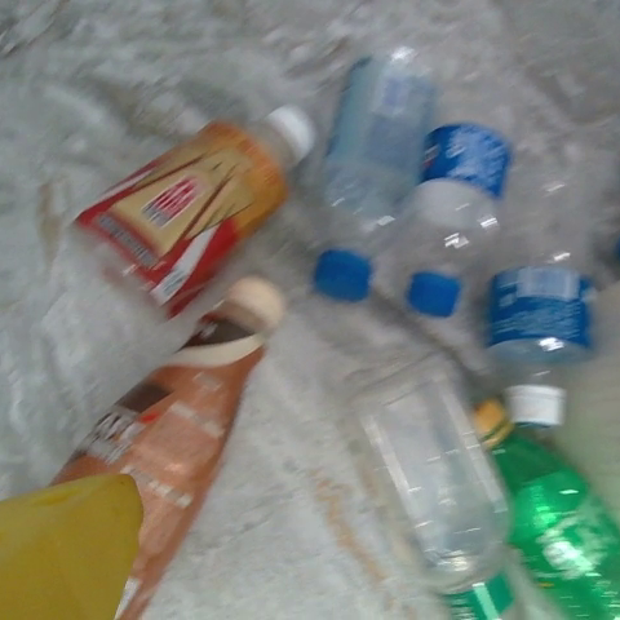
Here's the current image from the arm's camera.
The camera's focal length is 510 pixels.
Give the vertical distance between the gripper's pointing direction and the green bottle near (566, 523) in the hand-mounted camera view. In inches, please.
down: 5.4 in
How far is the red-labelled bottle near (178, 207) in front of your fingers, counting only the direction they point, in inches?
around 6.2 in
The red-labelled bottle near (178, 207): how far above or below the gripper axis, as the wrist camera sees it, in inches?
up: 0.6 in
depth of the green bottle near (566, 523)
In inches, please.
around 10.1 in
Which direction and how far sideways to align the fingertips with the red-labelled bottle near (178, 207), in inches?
left: 3.8 in
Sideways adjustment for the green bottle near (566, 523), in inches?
right: 3.5 in
